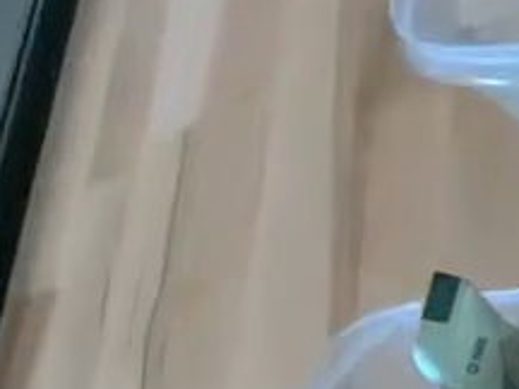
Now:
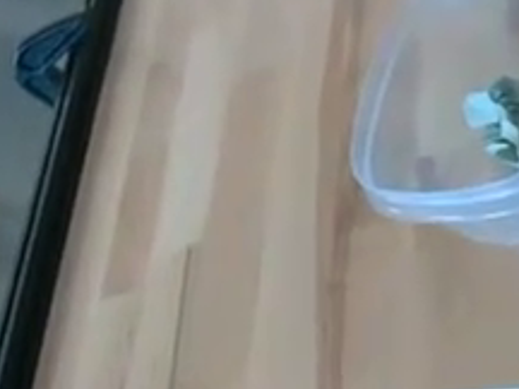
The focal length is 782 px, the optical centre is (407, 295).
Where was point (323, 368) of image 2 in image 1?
[338, 262]
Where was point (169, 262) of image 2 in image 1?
[164, 144]
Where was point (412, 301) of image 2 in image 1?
[445, 191]
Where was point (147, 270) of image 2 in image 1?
[139, 152]
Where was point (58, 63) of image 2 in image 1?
out of view
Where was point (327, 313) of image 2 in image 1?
[345, 203]
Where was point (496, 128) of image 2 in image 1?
out of view
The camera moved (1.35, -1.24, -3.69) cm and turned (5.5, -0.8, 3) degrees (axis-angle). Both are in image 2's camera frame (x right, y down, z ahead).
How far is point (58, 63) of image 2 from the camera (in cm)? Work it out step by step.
In image 1: out of view, so can't triangulate
Depth by eye ≈ 54.2 cm
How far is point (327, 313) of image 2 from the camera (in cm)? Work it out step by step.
In image 1: (345, 203)
Lens distortion: small
With the camera's turn undone = (345, 203) rotated by (-5.5, 0.8, -3) degrees = (354, 282)
Shift in y = 282 - 313 = -31 px
Pixels from centre = 282 - 295 = -13 px
Depth = (focal length · move down - pixels from centre · move ahead) / shift = (782 · (-1.24) - (-13) · (-3.69)) / (-31) = (-969.68 - 47.97) / (-31) = -1017.65 / (-31) = 32.8 cm
